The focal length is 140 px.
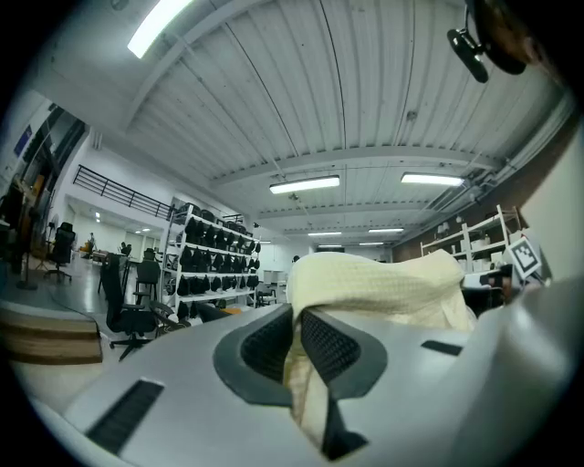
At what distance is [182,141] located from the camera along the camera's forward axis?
1.540 metres

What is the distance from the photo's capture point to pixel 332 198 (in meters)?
3.284

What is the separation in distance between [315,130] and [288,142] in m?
0.420

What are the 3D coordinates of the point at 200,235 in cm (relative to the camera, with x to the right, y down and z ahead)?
(-145.4, 1.3, 188.4)

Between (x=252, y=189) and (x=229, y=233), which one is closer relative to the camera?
(x=229, y=233)

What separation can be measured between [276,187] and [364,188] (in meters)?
1.896

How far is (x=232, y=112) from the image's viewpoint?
1.250 meters

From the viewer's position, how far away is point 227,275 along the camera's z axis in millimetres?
2415

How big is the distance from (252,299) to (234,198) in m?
2.632

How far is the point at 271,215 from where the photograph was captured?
13.902 feet

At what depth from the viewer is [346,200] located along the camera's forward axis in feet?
10.939

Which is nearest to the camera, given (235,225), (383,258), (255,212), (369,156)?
(369,156)

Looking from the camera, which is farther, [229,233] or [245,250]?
[245,250]

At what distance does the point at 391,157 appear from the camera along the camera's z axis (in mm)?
1542

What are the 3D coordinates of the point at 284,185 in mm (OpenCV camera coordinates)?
(-168, -827, 2215)

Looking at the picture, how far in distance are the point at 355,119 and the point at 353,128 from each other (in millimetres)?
126

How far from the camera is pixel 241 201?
350.0 centimetres

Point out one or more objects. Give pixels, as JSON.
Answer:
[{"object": "cloth", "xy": [382, 287]}]
